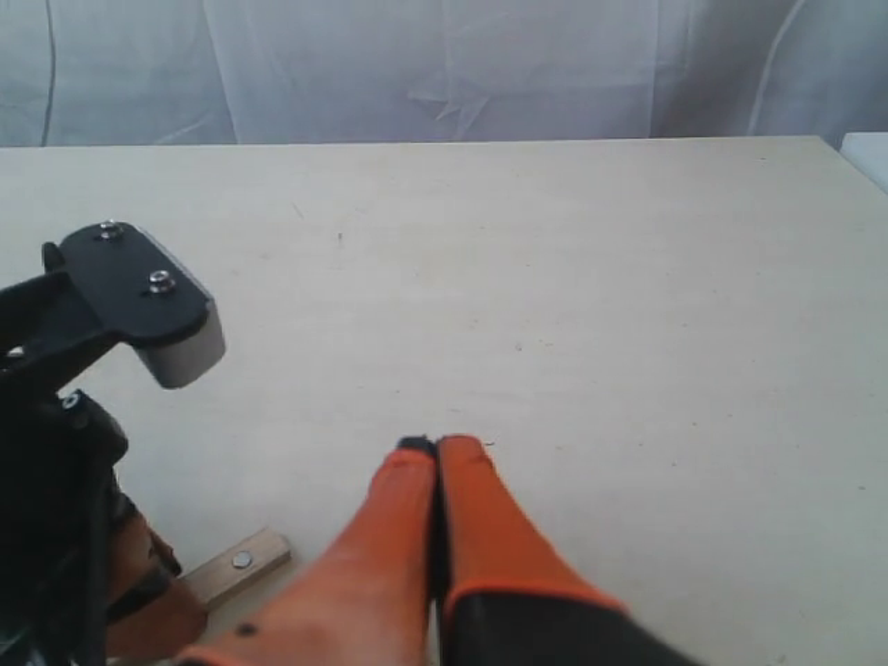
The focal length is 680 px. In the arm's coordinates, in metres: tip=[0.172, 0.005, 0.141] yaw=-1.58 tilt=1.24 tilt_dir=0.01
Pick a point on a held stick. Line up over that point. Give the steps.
Held stick: at (240, 562)
Spot straight below the gripper: below the image
Gap right in the image ≈ -0.091 m
Gap up in the image ≈ 0.086 m
Image right, in the arm's axes = (cos(yaw), sin(yaw)) = (cos(-1.58), sin(-1.58)) = (-0.009, -1.000)
Image up, in the arm's axes = (-sin(yaw), cos(yaw)) = (1.000, -0.009)
Move = gap right × image right + gap up × image up = -0.091 × (-0.009, -1.000) + 0.086 × (1.000, -0.009) = (0.087, 0.090) m
Target = tip + move = (0.172, 0.005) + (0.087, 0.090) = (0.259, 0.095) m
Distance to move = √(0.087² + 0.090²) = 0.125 m
Lined up to begin with (within 0.02 m)? 0.125 ≥ 0.02, so no
